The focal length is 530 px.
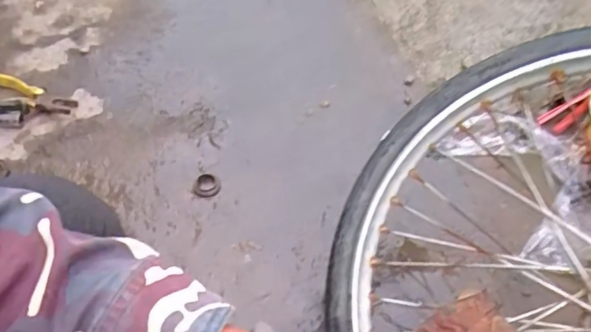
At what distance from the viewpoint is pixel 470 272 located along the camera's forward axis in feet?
2.27

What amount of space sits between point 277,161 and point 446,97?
289 millimetres

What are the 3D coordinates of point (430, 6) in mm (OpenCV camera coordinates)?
(235, -279, 935)

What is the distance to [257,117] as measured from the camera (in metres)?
0.87

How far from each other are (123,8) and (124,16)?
0.062 ft

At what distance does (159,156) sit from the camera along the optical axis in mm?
819

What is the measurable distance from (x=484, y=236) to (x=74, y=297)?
58.7 centimetres

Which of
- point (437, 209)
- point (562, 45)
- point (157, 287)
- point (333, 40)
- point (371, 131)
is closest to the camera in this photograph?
point (157, 287)

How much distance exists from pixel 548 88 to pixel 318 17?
434 millimetres

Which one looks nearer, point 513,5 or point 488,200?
point 488,200

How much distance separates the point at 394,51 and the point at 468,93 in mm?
361

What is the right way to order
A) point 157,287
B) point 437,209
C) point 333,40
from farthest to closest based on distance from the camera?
point 333,40, point 437,209, point 157,287

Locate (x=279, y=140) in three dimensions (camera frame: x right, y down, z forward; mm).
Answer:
(-25, -39, 829)

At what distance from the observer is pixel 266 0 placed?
1043 millimetres

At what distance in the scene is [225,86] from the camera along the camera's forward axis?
0.91 metres

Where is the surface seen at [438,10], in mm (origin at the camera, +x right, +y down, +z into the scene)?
(248, -270, 928)

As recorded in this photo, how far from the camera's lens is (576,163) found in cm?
78.3

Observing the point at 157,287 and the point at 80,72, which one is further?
the point at 80,72

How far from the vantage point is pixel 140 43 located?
0.94 metres

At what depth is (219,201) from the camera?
0.77 m

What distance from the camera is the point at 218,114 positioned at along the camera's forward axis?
87.4 cm

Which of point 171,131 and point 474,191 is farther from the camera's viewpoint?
point 171,131

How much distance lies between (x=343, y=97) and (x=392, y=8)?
20.8cm
